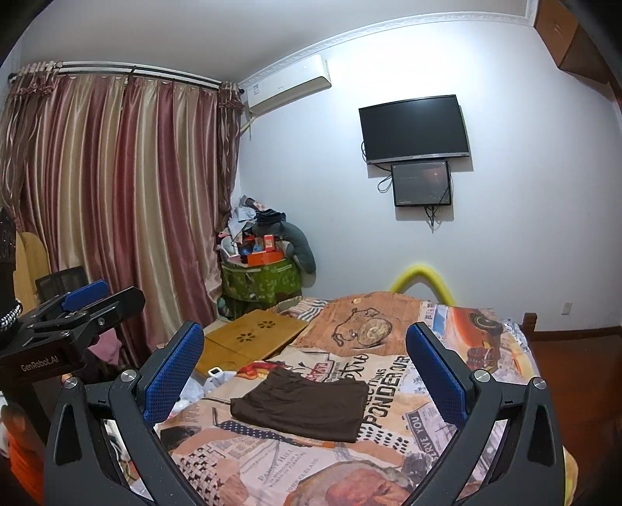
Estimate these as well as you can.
[request] Camera distance of the wooden lap table at pixel (252, 338)?
[reply] 0.92 metres
[request] How far does the camera sit from point (270, 144)?
[reply] 2.05 metres
[request] Now determine: point (266, 58) or point (352, 365), which is farther from the camera?
[reply] Point (266, 58)
[request] What is the distance between the camera and point (124, 285)?
[reply] 1.35 metres
